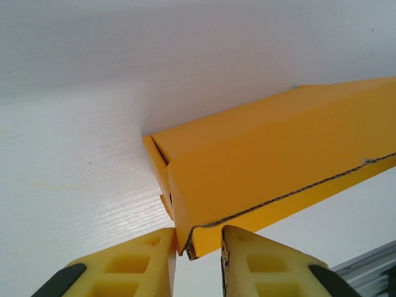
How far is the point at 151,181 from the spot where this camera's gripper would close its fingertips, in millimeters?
120

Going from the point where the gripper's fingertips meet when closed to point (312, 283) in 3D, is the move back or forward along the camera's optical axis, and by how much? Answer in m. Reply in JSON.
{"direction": "back", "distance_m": 0.038}

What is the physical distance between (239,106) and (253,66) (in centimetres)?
3.7

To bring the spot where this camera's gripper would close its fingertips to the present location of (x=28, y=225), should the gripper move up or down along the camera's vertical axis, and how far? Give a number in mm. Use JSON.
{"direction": "down", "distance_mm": 25}

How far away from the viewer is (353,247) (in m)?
0.30

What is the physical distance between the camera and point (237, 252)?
0.07m

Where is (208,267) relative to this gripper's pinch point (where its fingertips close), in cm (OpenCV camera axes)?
(1.0, 8.3, 14.8)

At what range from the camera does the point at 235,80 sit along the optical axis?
0.682 feet

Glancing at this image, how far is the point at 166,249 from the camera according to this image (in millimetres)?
74

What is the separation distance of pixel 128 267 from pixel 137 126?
0.13 metres

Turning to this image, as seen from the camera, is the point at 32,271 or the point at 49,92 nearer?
the point at 49,92

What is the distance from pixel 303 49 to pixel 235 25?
7.1 centimetres

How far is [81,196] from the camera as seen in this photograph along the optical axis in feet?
0.63

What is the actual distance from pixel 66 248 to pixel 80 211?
34 mm

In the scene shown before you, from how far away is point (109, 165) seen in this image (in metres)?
0.19

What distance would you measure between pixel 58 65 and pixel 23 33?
0.089 feet

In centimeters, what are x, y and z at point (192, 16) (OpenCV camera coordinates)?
(-0.3, -10.3, 18.7)

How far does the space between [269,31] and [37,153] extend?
0.688ft

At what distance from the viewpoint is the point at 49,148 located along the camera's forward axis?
0.587 ft

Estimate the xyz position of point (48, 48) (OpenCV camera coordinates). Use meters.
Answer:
(-0.102, -0.069, 0.166)

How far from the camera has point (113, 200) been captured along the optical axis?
20.0cm

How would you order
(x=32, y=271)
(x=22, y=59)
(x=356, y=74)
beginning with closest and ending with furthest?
(x=22, y=59) < (x=32, y=271) < (x=356, y=74)

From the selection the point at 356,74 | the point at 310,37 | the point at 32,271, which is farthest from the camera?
the point at 356,74

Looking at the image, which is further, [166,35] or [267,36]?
[267,36]

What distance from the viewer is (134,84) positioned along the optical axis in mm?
186

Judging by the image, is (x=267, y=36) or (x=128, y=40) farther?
(x=267, y=36)

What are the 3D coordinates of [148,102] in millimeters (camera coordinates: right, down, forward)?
(-37, -36, 192)
